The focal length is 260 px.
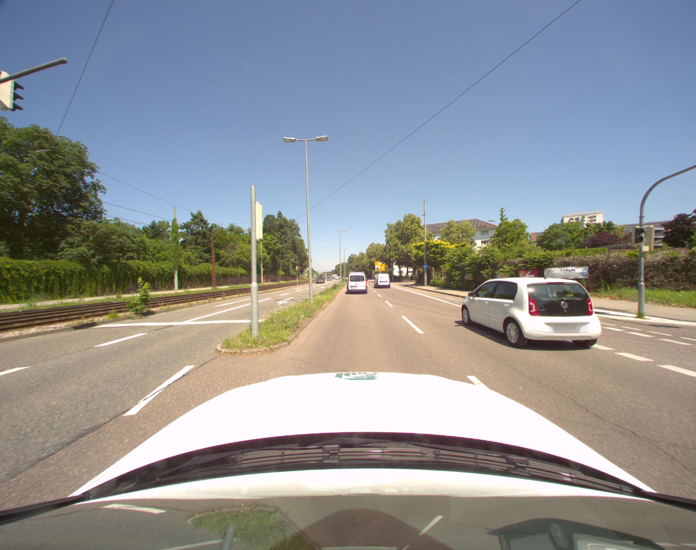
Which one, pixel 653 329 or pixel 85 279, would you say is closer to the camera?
pixel 653 329

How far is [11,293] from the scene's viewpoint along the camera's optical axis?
16936 mm

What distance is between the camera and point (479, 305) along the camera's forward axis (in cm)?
710

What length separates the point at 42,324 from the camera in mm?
9677

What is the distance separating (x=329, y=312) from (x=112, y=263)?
83.5 ft

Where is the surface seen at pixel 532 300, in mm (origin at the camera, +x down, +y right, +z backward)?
(516, 3494, -5061)

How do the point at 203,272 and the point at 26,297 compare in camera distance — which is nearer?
the point at 26,297

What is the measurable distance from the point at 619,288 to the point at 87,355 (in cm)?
2168

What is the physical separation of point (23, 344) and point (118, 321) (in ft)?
12.6

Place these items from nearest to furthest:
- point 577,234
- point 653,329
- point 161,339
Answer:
point 161,339
point 653,329
point 577,234

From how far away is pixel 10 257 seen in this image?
68.2 ft

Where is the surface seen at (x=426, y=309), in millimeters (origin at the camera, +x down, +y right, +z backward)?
(1603, 3275, -11652)

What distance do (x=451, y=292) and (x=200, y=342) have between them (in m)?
19.5

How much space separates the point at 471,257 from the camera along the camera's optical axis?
22.9 metres

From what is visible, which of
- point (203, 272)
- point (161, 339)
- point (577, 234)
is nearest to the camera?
point (161, 339)

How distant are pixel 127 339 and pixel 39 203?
24.5 m

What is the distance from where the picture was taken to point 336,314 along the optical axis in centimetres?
1056

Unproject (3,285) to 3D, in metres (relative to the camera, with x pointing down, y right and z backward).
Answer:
(0.76, -22.20, -16.54)

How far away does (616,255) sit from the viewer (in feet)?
47.5

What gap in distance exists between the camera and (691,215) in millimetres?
48397

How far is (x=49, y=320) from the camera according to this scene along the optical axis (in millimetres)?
11134

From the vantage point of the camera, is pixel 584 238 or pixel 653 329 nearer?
pixel 653 329

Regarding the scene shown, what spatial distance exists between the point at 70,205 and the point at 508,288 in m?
34.4
